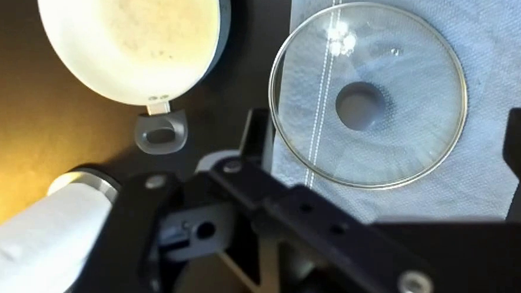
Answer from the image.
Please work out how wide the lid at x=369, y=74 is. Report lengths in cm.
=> 26.8 cm
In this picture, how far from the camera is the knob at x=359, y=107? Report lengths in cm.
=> 53.3 cm
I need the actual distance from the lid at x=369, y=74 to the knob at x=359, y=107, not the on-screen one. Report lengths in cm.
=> 6.1 cm
